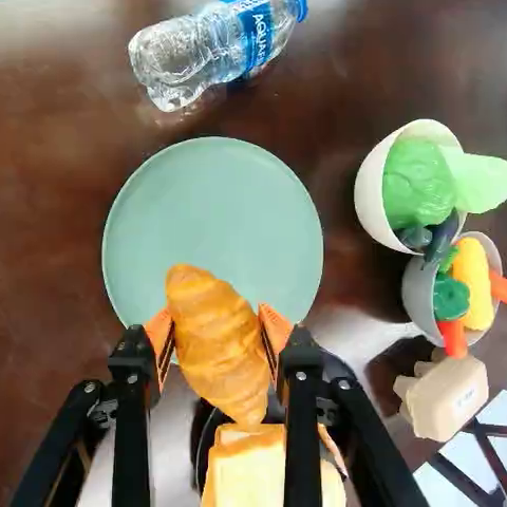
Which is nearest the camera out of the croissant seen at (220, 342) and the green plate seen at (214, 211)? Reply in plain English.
That's the croissant.
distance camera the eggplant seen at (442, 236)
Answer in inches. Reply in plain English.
The depth is 11.8 inches.
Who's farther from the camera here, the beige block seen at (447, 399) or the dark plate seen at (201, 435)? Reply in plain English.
The beige block is the more distant one.
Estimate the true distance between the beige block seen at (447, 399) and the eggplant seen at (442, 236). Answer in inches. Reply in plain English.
I get 9.5 inches.
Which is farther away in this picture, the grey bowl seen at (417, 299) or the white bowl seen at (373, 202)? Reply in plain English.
Farther: the grey bowl
